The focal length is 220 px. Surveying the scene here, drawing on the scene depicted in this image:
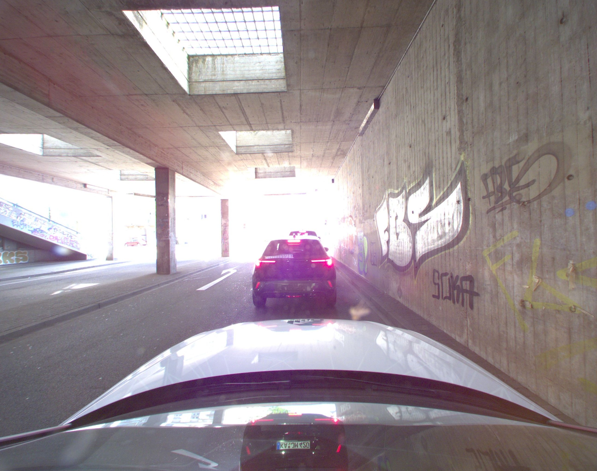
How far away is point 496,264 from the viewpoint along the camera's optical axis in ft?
7.75

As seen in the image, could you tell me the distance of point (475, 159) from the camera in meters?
2.60

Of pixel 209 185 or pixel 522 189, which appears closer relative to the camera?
pixel 522 189

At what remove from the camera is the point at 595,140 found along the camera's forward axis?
61.1 inches

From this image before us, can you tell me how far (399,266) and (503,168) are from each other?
2758 millimetres

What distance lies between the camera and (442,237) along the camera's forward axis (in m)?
3.25

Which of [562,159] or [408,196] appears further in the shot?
[408,196]

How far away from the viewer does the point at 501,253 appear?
90.3 inches

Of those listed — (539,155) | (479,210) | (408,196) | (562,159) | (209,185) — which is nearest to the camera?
(562,159)

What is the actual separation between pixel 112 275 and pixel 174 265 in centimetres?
286

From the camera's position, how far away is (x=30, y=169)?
1067 cm

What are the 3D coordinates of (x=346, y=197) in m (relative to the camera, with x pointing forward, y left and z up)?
(10.07, -1.97, 1.62)

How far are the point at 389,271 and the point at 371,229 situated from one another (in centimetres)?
168

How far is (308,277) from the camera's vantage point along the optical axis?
4369mm

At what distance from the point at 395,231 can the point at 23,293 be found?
10380 millimetres

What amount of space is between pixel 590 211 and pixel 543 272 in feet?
1.89

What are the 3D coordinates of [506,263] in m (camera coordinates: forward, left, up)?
(2.24, -2.04, -0.29)

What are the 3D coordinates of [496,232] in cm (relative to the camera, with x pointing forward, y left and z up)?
(237, -205, 2)

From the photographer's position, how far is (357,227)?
26.8 ft

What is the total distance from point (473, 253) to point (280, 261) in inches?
121

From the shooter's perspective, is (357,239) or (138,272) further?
(138,272)

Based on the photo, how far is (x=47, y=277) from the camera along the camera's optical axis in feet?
30.9

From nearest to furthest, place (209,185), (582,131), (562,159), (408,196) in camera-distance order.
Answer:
(582,131), (562,159), (408,196), (209,185)
